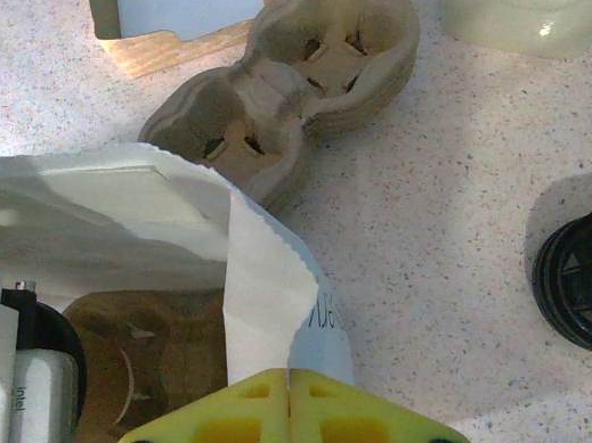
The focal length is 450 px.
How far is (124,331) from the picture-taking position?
1.046 ft

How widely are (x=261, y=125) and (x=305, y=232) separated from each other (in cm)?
9.2

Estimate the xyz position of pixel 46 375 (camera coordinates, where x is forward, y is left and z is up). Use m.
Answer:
(0.112, 0.064, -0.040)

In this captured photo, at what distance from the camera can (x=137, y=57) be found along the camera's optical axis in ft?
1.284

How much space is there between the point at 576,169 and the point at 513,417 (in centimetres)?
18.4

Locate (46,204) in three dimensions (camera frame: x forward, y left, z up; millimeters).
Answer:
(149, 85, 6)

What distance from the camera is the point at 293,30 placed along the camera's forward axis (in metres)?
0.328

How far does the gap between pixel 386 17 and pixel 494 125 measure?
121 millimetres

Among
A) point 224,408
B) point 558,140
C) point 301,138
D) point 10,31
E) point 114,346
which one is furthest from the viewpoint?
point 10,31

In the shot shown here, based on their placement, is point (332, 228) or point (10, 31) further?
point (10, 31)

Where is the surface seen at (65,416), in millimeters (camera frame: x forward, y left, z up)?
(116, 61, -52)

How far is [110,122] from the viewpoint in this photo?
41.1 centimetres

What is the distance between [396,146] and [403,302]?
12.4cm

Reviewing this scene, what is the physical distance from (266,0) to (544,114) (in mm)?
238

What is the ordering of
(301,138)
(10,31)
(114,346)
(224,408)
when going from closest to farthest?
(224,408)
(301,138)
(114,346)
(10,31)

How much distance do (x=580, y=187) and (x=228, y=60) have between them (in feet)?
1.001

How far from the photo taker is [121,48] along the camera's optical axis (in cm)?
37.5

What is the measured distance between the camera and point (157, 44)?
0.379m

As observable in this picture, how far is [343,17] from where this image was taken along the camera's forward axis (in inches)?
13.19

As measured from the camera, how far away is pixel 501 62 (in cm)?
36.4

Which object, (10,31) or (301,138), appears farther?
(10,31)

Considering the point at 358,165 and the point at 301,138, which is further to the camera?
the point at 358,165

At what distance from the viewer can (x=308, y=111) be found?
29.5cm
